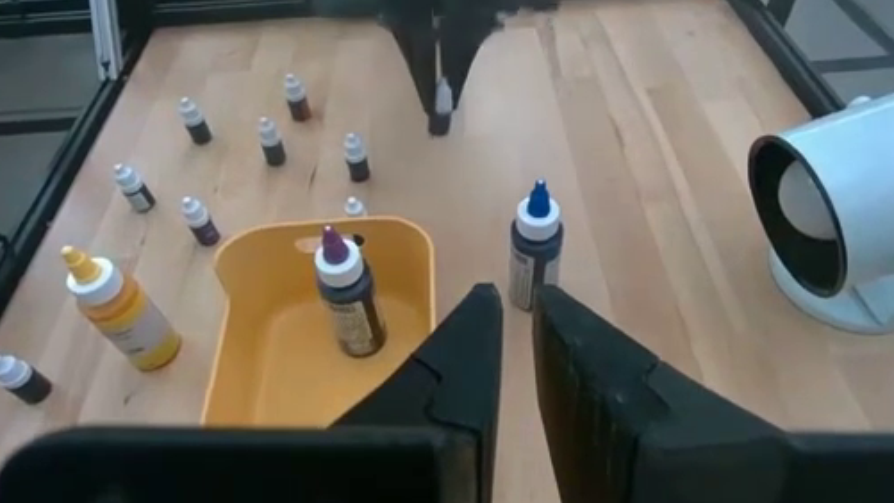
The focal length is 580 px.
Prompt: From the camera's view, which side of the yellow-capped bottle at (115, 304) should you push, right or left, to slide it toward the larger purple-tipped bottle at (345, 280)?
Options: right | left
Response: left

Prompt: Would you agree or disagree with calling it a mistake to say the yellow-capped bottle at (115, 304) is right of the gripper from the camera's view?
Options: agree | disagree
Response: agree

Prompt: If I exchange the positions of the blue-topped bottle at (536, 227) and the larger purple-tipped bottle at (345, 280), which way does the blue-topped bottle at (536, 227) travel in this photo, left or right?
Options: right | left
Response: left

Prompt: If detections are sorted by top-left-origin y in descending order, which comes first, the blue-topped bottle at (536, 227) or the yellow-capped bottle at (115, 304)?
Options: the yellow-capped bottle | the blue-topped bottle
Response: the yellow-capped bottle

